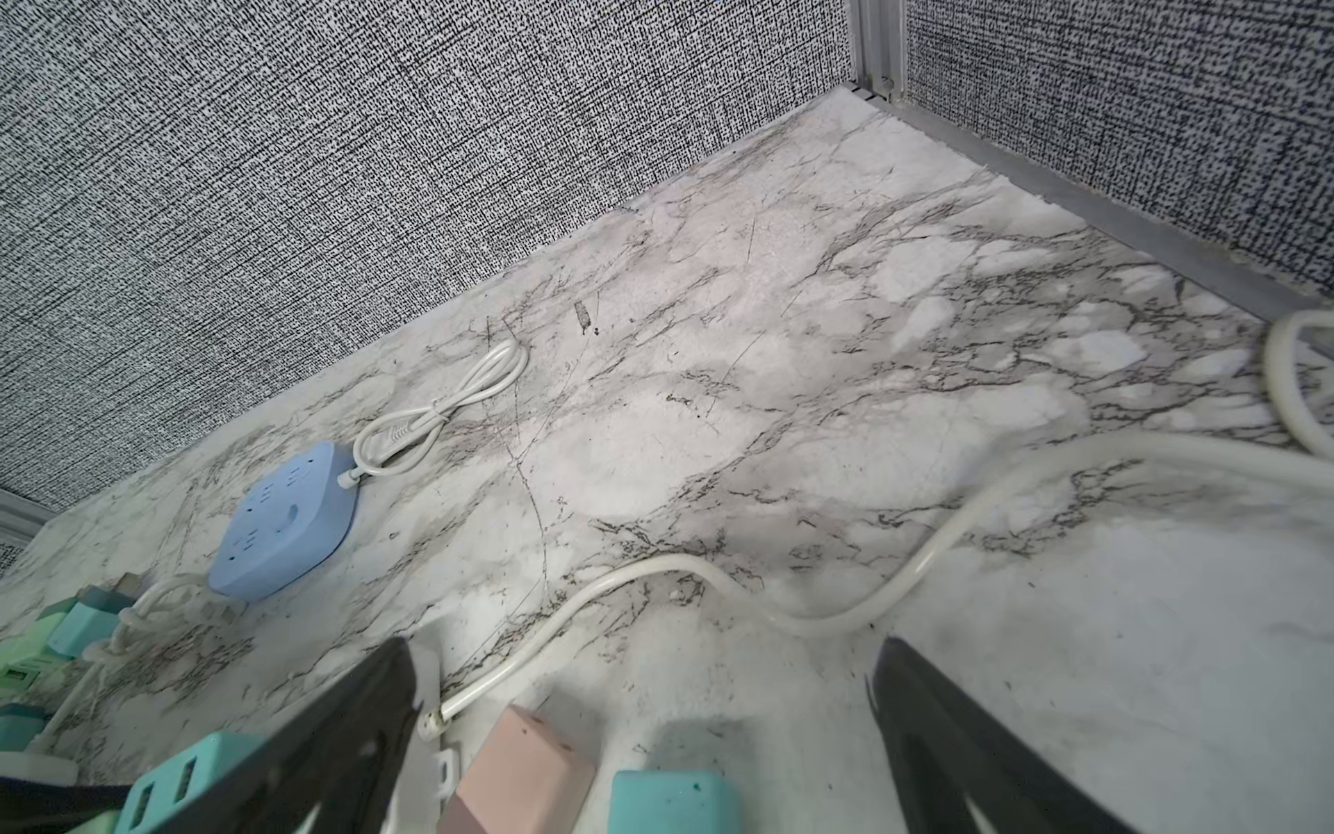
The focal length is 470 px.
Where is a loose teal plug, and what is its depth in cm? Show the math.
Pixel: (674, 801)
Endpoints: (610, 801), (742, 801)
Apparent span = 742 - 610 = 132 px
Actual span ≈ 4.5 cm
Distance = focal length * actual span / apparent span = 470 * 4.5 / 132 = 16.0 cm
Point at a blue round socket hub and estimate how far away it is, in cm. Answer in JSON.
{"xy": [288, 523], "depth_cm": 33.5}
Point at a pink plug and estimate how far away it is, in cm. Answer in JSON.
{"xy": [520, 773], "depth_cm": 17.7}
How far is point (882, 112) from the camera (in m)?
0.397
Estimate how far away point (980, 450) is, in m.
0.202
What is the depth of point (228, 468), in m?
0.508
